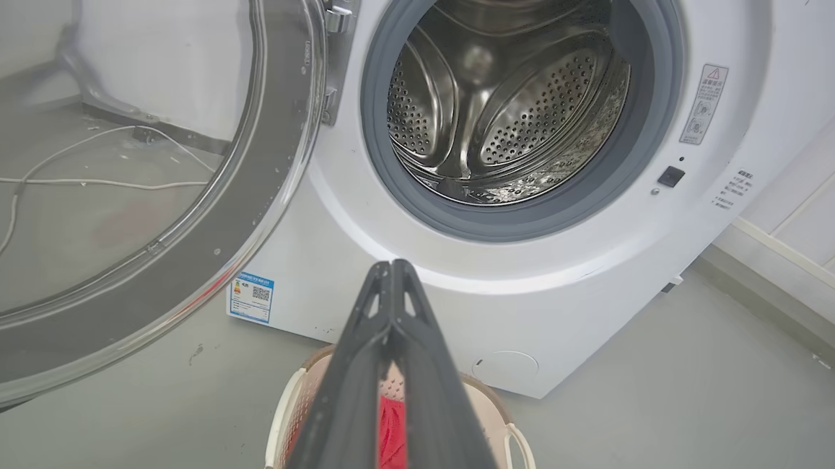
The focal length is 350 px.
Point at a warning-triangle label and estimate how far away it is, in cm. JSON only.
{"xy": [704, 103], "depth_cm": 36.2}
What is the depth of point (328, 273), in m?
0.529
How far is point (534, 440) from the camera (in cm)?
64.2
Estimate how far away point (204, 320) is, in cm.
62.6
